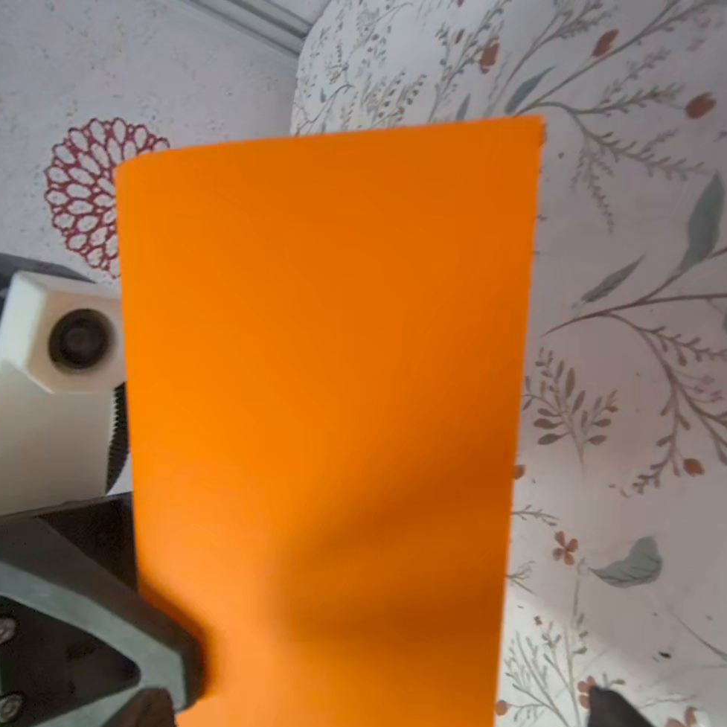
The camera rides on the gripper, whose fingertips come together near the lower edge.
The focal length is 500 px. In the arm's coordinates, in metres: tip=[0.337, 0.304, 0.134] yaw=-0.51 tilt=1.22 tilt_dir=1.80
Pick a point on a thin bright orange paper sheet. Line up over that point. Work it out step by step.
Thin bright orange paper sheet: pixel (327, 265)
Where the gripper would land: (505, 702)
Error right in the picture ~ 0.017 m, after correcting for the viewing angle (in raw pixels, the point is left of the landing spot)
Error up in the picture ~ 0.077 m
Picture right, in the arm's axes = (cos(yaw), sin(yaw)) = (cos(-0.51), sin(-0.51)) = (0.873, -0.488)
Picture up, in the arm's axes = (-sin(yaw), cos(yaw)) = (0.488, 0.873)
Move = error right * picture right + error up * picture up = 0.017 * (0.873, -0.488) + 0.077 * (0.488, 0.873) = (0.052, 0.059) m
New position = tip + move = (0.337, 0.304) + (0.052, 0.059) = (0.389, 0.363) m
Distance to move = sqrt(0.052**2 + 0.059**2) = 0.079 m
Lined up to begin with (within 0.02 m)? 0.079 >= 0.02, so no
